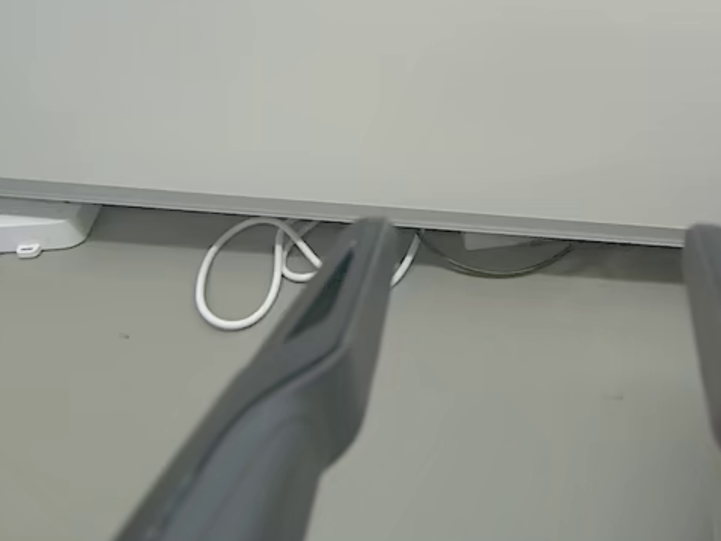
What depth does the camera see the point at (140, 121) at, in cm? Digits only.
69.4
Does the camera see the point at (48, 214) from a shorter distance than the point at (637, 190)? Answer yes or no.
no
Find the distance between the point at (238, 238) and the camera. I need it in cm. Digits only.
79.8
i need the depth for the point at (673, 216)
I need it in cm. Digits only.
61.0
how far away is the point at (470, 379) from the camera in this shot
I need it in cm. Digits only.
61.9
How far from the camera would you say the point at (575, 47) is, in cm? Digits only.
54.0
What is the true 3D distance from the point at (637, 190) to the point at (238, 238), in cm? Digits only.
40.6
